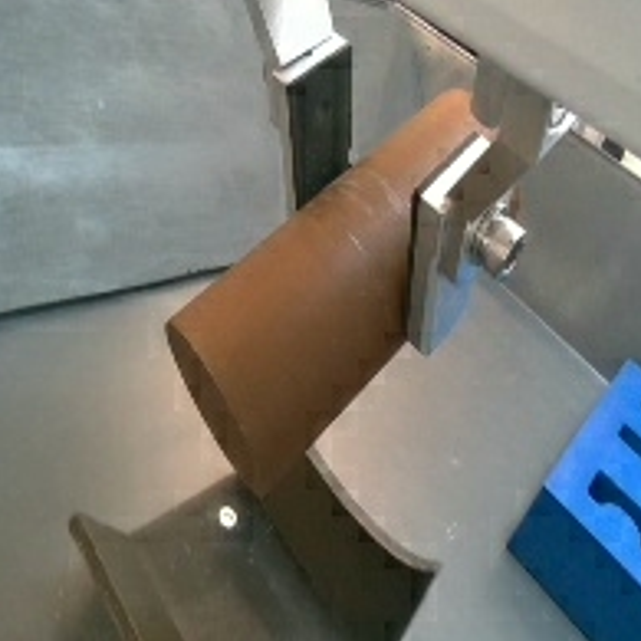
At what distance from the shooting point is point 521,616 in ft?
1.01

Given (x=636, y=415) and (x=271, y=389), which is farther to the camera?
(x=636, y=415)

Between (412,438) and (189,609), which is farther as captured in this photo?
(412,438)

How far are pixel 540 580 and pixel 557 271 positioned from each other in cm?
32.4

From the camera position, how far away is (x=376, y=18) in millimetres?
630

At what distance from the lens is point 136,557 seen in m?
0.25

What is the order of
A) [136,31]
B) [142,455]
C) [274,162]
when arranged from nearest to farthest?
[142,455] → [136,31] → [274,162]

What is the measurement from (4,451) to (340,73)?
243 millimetres

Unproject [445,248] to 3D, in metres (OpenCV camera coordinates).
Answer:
(0.029, -0.013, 0.119)

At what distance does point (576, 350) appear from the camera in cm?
55.9

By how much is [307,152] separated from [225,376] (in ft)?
0.18

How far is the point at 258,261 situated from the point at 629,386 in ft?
1.41

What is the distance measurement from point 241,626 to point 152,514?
7.0 centimetres

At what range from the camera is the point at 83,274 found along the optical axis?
366 millimetres

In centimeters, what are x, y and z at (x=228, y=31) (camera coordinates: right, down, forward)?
(-8.2, -19.6, 47.7)

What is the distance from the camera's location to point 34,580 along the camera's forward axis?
240 millimetres

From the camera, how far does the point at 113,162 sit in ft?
1.28

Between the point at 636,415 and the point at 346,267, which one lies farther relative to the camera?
the point at 636,415

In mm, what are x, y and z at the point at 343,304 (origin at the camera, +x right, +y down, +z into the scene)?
(6, -3, 127)

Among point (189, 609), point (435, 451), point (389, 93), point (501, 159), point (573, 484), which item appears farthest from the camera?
point (389, 93)

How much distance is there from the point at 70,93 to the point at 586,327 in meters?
0.52

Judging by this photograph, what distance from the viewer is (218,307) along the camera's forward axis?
123 millimetres

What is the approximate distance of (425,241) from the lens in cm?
11.9
